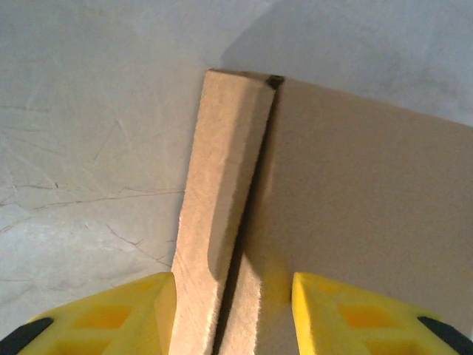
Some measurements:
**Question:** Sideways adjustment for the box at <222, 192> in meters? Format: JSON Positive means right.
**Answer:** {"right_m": -0.004}

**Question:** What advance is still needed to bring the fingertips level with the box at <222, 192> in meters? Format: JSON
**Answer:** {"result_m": 0.014}

